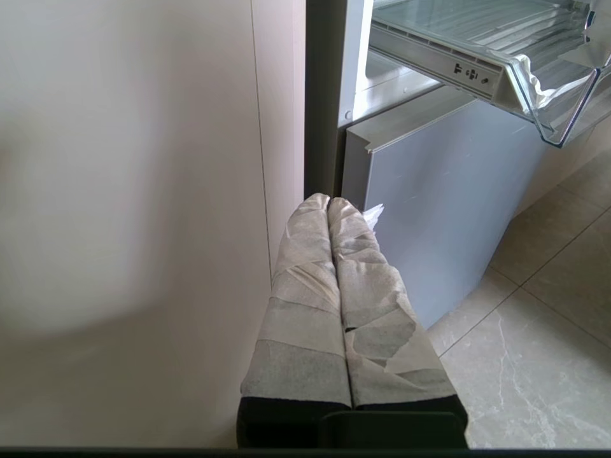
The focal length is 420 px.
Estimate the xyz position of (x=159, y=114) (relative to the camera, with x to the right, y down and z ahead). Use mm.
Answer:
(-137, -108, 385)

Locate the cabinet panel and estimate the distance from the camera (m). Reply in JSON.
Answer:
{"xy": [73, 190], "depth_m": 0.370}

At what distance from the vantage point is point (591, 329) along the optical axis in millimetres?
1253

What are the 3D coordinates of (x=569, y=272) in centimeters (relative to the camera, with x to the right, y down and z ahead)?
(87.1, 14.5, 140.4)

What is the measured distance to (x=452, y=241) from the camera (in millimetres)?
882

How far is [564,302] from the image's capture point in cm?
132.1

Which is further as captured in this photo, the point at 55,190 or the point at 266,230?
the point at 266,230

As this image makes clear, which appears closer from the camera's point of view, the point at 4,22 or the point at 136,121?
the point at 4,22

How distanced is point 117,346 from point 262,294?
0.789 ft

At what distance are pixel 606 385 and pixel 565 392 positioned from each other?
0.119 metres

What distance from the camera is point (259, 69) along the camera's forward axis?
435 mm

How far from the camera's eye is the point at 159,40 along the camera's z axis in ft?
1.140

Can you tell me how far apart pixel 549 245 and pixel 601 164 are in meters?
0.616

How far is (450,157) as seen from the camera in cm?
64.8

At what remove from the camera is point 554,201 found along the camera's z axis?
164.7 centimetres

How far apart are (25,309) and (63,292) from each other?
3.7 cm

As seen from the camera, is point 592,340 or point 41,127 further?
point 592,340

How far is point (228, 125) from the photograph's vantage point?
0.447 metres
